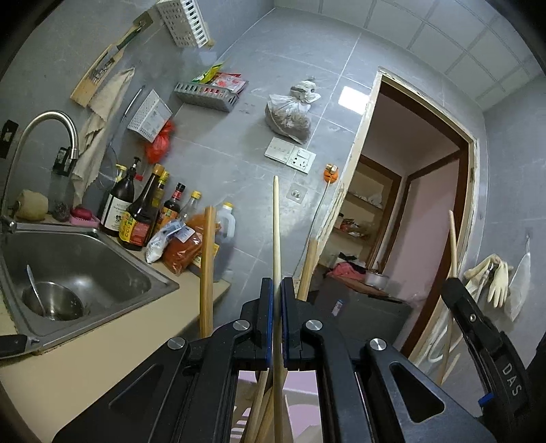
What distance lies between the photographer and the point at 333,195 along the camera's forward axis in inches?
28.52

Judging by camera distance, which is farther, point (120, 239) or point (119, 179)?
point (119, 179)

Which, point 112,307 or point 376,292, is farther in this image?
point 376,292

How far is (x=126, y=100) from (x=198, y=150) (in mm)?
352

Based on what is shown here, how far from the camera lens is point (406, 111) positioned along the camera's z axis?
4.182 feet

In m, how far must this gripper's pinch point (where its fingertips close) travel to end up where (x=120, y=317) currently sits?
0.284

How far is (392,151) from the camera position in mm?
1931

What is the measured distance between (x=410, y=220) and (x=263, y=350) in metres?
1.945

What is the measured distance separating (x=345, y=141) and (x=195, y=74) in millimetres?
718

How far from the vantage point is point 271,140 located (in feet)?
2.366

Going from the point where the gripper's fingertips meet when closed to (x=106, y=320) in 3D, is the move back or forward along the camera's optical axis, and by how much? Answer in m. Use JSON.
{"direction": "forward", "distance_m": 0.079}

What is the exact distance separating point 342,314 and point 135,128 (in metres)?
1.283

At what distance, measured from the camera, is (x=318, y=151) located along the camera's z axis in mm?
727

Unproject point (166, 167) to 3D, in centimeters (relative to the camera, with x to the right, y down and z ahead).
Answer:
(-43.4, -24.9, 73.5)

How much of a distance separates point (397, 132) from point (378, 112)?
11.71 inches

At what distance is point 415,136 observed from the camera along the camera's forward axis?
149.3 cm

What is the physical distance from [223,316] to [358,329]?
0.800 m

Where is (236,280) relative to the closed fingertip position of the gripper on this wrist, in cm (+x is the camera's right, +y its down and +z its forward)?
(-13.0, 14.2, 58.1)

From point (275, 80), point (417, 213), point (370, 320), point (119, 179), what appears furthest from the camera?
point (417, 213)

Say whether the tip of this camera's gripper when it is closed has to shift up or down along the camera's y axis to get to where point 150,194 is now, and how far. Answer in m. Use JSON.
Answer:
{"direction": "up", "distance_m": 0.141}

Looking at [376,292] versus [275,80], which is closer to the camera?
[275,80]

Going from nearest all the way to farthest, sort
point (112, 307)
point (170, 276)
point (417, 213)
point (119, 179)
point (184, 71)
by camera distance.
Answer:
1. point (112, 307)
2. point (170, 276)
3. point (119, 179)
4. point (184, 71)
5. point (417, 213)

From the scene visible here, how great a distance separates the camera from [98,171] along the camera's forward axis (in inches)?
17.18

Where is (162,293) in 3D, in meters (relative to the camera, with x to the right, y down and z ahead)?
(-0.243, 0.139, 0.396)

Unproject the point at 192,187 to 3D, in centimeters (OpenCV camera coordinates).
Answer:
(-30.4, -15.6, 72.8)

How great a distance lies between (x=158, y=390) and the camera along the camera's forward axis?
0.042m

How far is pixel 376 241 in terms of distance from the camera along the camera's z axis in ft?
6.253
